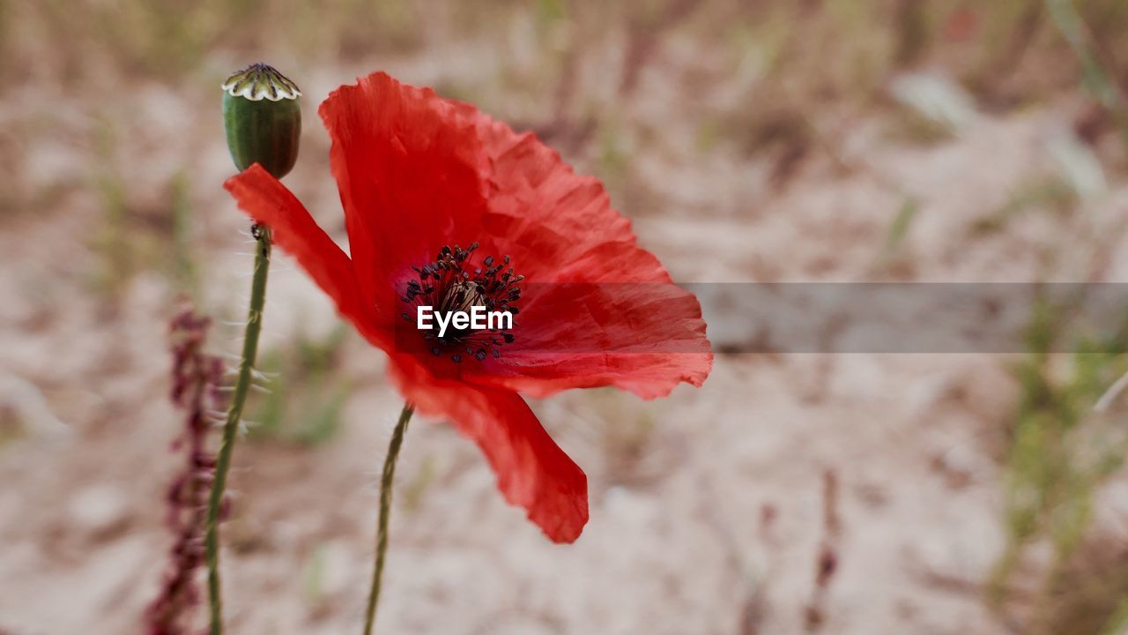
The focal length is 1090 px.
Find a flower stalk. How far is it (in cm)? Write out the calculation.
Pixel: (277, 153)
Edges: (213, 633), (268, 68)
Size in pixels = √((268 − 213)² + (633 − 68)²) = 568 px
Actual size ≈ 7.3 cm
Depth = focal length × actual size / size in pixels = 1090 × 7.3 / 568 = 14.0 cm
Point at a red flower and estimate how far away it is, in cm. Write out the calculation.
Pixel: (503, 235)
Edges: (321, 113), (649, 398)
Size in pixels = √((649 − 321)² + (398 − 113)²) = 435 px
Actual size ≈ 6.6 cm
Depth = focal length × actual size / size in pixels = 1090 × 6.6 / 435 = 16.5 cm
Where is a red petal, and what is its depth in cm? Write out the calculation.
Pixel: (607, 294)
Edges: (480, 117), (652, 396)
Size in pixels = √((652 − 480)² + (396 − 117)²) = 328 px
Actual size ≈ 5.1 cm
Depth = focal length × actual size / size in pixels = 1090 × 5.1 / 328 = 16.9 cm
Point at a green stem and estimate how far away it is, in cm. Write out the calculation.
Pixel: (385, 514)
Edges: (367, 634), (405, 404)
Size in pixels = √((405 − 367)² + (634 − 404)²) = 233 px
Actual size ≈ 3.0 cm
Depth = focal length × actual size / size in pixels = 1090 × 3.0 / 233 = 14.0 cm
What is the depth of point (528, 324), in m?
0.175
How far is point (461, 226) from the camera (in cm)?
17.5
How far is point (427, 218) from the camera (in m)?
0.173
